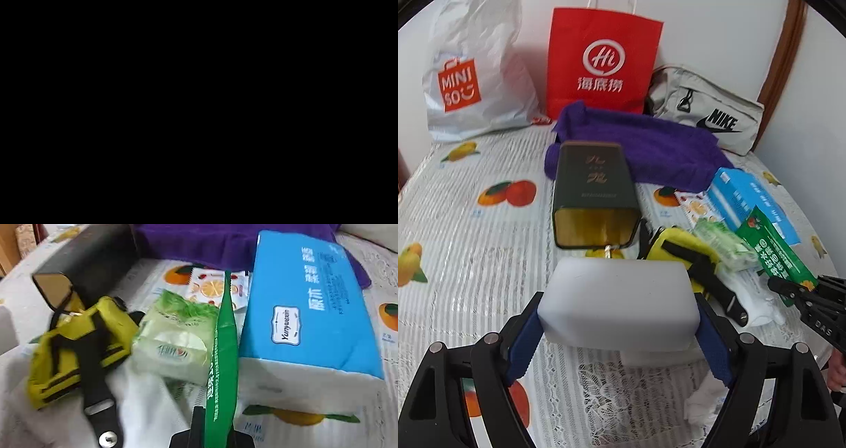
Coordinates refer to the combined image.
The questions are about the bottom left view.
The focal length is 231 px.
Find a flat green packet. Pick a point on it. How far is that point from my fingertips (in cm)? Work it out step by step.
Where the fingertips would meet: at (213, 418), depth ≈ 12.9 cm
Flat green packet: at (222, 362), depth ≈ 9.5 cm
Ahead = object depth − fingertip depth = 9.5 − 12.9 = -3.4 cm
Right of the fingertips ≈ 0.3 cm
Down from the fingertips ≈ -3.3 cm
Total distance = √(ahead² + right² + down²) = √((-3.4)² + 0.3² + (-3.3)²) = 4.7 cm
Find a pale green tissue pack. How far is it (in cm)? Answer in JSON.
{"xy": [174, 340], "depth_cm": 14.9}
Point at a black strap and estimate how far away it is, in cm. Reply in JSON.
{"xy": [79, 347], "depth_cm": 15.5}
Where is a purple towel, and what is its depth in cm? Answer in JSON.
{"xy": [226, 224], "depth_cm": 32.4}
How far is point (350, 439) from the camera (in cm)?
13.4
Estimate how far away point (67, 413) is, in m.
0.15
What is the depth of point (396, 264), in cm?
27.3
